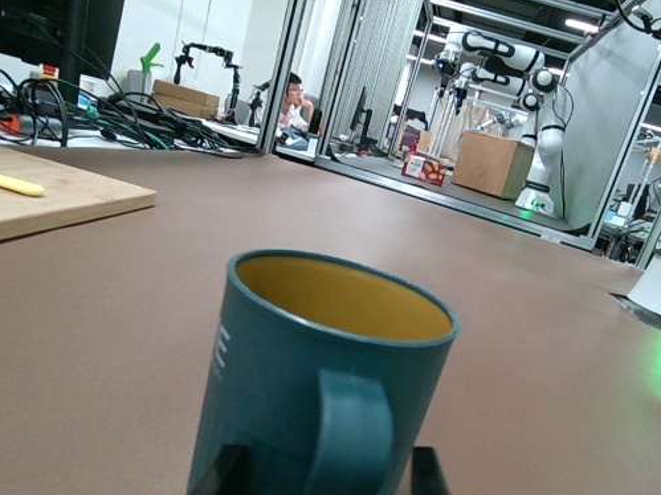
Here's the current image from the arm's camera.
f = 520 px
Question: I'd like the distance from the camera to the cup at (330,348).
Answer: 13.0 cm

Question: For this image, determine the depth of the point at (563,342).
Answer: 51.3 cm

Question: Work out how far the point at (7,99) is from the cup at (330,348).
Answer: 96.9 cm

Question: Which of these two is further from the camera: the point at (319,200), the point at (570,444)?
Answer: The point at (319,200)

Question: Work out how far the point at (334,95) is from the camera's viewpoint.
Answer: 218.9 cm

